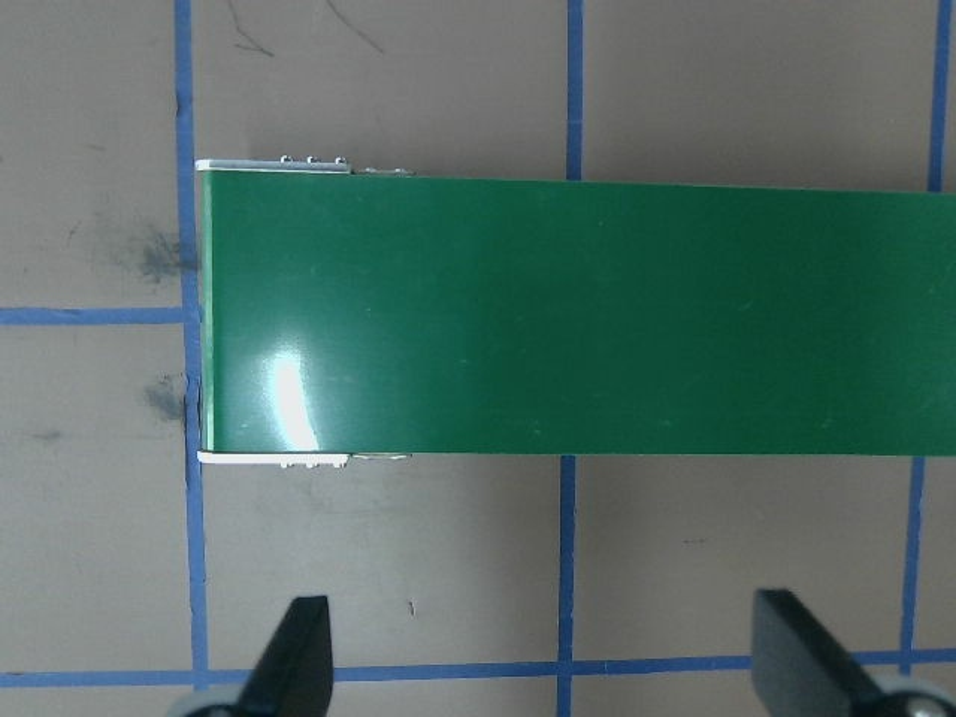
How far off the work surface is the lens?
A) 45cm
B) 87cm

A)

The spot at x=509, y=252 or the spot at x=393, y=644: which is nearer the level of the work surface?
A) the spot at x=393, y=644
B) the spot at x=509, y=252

A)

